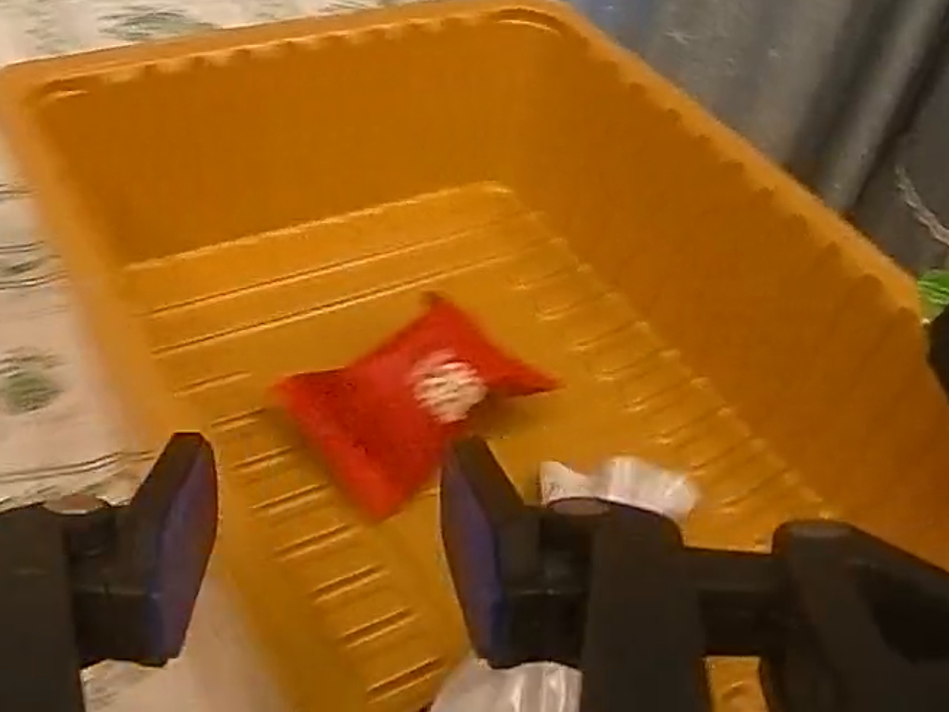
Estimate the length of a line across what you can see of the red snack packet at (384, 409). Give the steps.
Actual size ~ 5.8 cm
Edge pixels: (321, 461), (482, 331)
Apparent size = sqrt((482 - 321)**2 + (461 - 331)**2) = 207 px
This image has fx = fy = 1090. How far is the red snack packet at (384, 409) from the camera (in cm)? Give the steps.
Distance from the camera = focal length * actual size / apparent size = 1090 * 5.8 / 207 = 30.5 cm
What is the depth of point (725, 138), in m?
0.33
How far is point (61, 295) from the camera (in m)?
0.32
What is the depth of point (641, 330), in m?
0.35
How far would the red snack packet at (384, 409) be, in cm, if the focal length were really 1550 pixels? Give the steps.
Distance from the camera = focal length * actual size / apparent size = 1550 * 5.8 / 207 = 43.4 cm
